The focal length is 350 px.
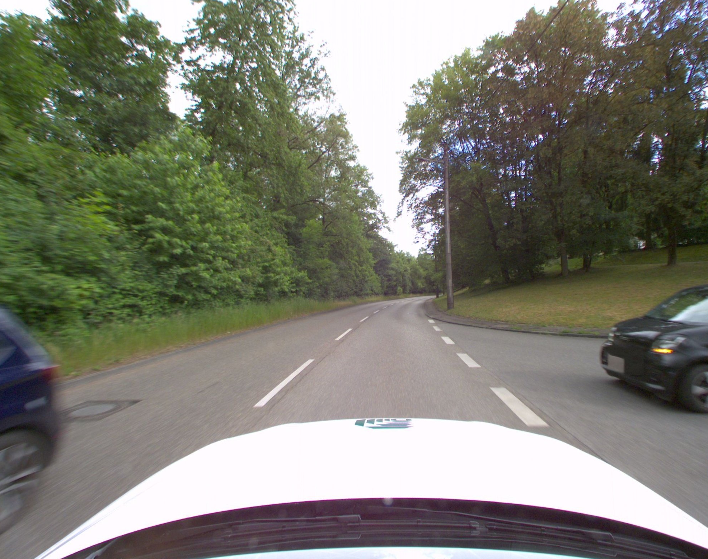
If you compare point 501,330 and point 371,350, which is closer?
point 371,350

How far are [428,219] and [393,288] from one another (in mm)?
42473

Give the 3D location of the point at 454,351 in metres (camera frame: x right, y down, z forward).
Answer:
(2.51, 1.78, 8.55)

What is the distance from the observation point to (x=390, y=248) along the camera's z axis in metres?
68.4

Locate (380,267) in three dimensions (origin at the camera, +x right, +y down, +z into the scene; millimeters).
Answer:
(5084, -2336, 67201)

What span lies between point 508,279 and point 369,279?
18.2m

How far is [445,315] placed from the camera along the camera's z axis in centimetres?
1826

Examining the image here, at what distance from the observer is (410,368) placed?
6.63m

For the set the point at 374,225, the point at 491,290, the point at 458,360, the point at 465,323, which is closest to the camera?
the point at 458,360

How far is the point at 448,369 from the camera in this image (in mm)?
6501

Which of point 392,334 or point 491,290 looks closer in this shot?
point 392,334

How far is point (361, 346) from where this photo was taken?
369 inches

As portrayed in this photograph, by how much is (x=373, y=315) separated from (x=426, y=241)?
10.9m

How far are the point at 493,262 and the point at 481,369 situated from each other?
865 inches

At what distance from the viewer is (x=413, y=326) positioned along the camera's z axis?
14.2 metres

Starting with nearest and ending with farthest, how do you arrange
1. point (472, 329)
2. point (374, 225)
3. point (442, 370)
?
point (442, 370)
point (472, 329)
point (374, 225)

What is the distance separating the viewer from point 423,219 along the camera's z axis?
1045 inches

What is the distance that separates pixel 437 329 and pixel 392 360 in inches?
245

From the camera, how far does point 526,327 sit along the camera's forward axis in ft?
38.6

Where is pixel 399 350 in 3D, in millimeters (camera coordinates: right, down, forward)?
(1166, 1787, 8759)

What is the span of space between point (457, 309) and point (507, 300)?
2.69m

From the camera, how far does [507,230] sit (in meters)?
27.7

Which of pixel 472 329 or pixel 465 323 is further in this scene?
pixel 465 323
